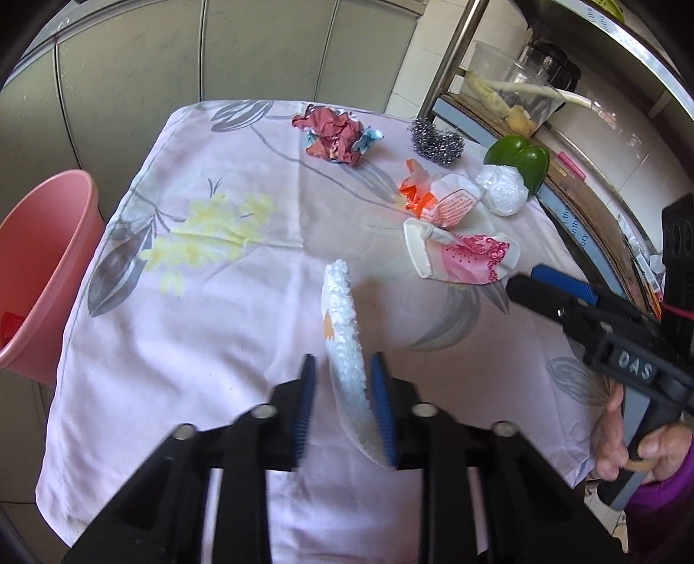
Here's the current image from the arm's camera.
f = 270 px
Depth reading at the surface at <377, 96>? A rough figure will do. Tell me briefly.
Close to 0.88 m.
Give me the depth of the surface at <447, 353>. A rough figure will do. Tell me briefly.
It's 0.16 m away.
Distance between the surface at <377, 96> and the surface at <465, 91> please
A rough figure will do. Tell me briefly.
It comes to 0.60 m.
